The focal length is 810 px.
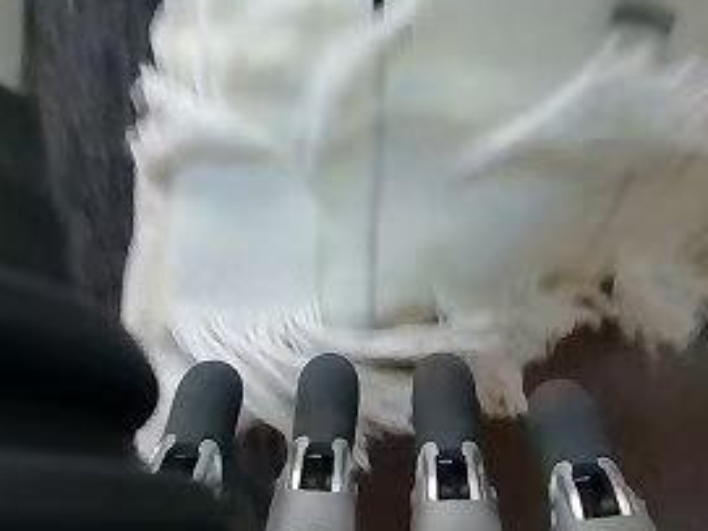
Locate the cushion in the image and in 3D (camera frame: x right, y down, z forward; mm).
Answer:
[547, 30], at (52, -65, 219)

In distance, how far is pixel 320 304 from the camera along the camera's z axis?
0.739ft

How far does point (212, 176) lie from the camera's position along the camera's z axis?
0.233 metres

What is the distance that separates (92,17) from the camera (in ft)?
0.928

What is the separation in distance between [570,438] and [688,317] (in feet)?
0.689

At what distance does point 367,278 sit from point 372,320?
0.012 m

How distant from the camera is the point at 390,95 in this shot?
0.218m

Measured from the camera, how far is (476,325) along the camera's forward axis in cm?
24.3

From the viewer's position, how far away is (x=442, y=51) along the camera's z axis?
0.216 meters

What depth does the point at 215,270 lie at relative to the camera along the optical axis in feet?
0.754

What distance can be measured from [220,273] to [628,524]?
0.447 ft

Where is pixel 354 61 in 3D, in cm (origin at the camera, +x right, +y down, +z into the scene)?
(0.0, -5.6, 21.8)

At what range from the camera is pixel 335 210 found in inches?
8.88

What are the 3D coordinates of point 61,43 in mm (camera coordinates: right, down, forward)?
(-101, -78, 280)

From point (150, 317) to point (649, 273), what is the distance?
17.2 centimetres
